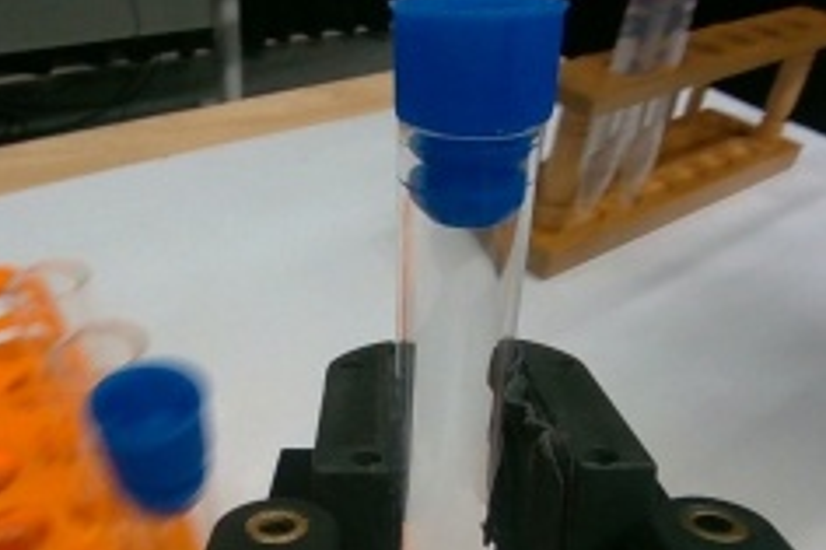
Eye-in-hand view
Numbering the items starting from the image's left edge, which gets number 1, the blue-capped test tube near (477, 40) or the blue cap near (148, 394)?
The blue cap.
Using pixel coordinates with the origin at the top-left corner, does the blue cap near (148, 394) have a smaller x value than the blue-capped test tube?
Yes.
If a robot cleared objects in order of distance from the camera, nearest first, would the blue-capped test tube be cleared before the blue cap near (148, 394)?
Yes.
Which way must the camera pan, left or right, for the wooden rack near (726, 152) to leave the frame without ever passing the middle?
Left.
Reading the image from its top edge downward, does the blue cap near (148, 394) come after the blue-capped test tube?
Yes.
